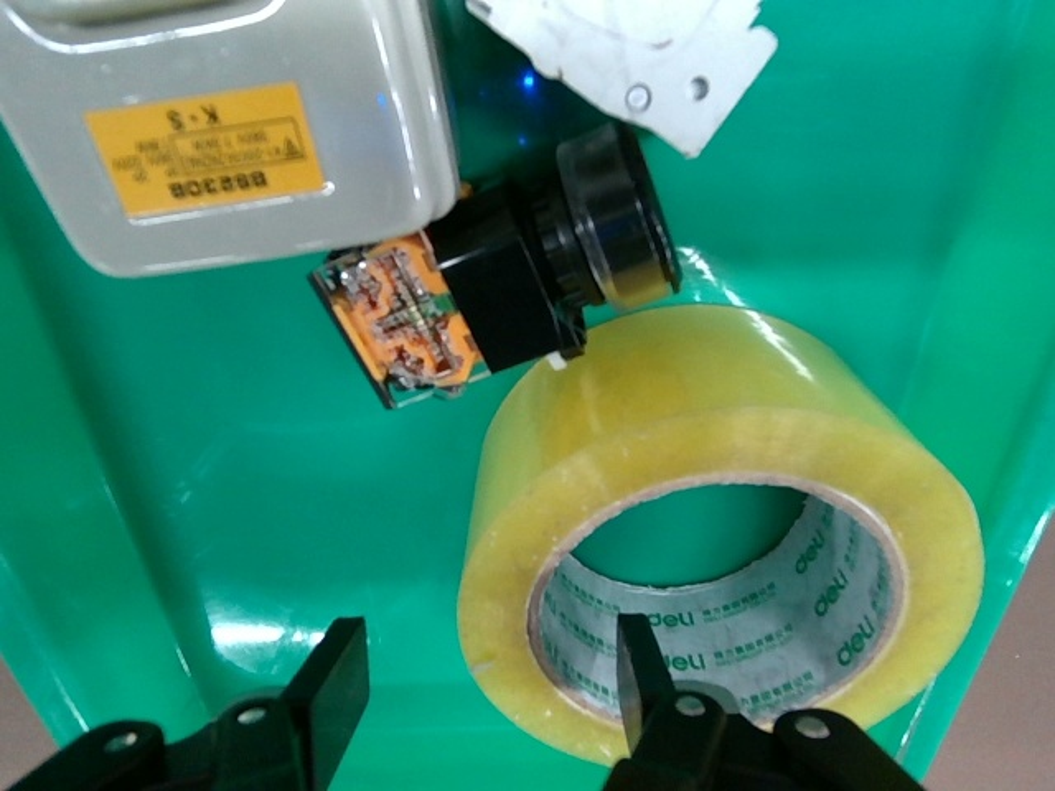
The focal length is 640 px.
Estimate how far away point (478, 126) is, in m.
0.13
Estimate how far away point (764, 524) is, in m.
0.18
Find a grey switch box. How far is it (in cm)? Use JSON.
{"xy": [216, 132], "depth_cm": 8.7}
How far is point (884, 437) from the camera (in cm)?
11.3
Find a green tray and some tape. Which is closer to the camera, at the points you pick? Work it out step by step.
Green tray: at (198, 495), depth: about 17.8 cm
Tape: at (709, 396), depth: about 11.4 cm
Comparison: 11.4 < 17.8
Closer to the camera: tape
